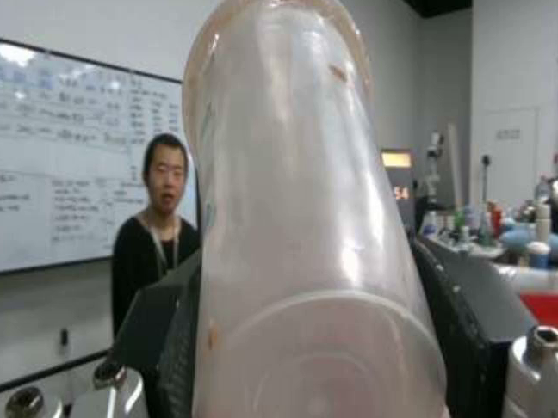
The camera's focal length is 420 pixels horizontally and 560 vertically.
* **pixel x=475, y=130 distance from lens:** 19.3 feet.
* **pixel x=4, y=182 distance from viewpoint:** 6.7 feet.
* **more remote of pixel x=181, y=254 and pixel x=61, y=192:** Pixel x=61, y=192.
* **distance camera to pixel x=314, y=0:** 0.5 feet.
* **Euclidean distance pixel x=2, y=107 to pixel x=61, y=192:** 1.4 feet.
